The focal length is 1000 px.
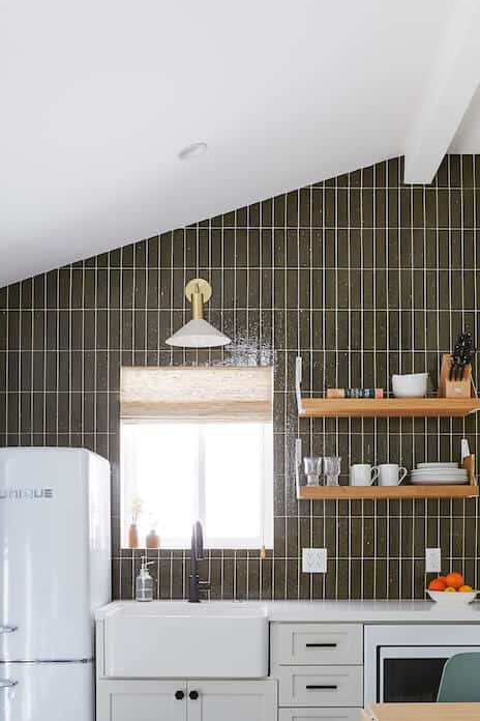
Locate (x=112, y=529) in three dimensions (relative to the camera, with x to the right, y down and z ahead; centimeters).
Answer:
(-62, 82, 478)

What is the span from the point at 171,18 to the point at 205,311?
6.53ft

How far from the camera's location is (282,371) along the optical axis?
4.88m

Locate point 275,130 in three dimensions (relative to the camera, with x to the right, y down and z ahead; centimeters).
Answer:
(14, -90, 412)

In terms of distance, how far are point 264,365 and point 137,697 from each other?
1.72 m

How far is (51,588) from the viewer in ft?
13.2

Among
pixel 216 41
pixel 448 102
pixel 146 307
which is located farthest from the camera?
pixel 146 307

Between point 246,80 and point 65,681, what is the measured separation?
241cm

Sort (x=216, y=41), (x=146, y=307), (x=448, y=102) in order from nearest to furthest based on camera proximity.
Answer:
(x=216, y=41) → (x=448, y=102) → (x=146, y=307)

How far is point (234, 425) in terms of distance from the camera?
16.1 ft

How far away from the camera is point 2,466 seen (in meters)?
4.09

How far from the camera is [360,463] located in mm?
4783

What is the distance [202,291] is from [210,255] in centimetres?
20

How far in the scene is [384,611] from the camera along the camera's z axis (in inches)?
163

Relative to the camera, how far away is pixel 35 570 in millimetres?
4039

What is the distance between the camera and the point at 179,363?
4904mm

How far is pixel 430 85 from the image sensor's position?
4073 millimetres

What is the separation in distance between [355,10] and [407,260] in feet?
5.73

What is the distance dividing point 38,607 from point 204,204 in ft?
6.51

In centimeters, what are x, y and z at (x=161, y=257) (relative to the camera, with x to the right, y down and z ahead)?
(-38, -48, 496)

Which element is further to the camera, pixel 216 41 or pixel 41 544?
pixel 41 544

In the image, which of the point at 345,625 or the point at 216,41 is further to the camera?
the point at 345,625

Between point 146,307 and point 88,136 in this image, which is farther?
point 146,307
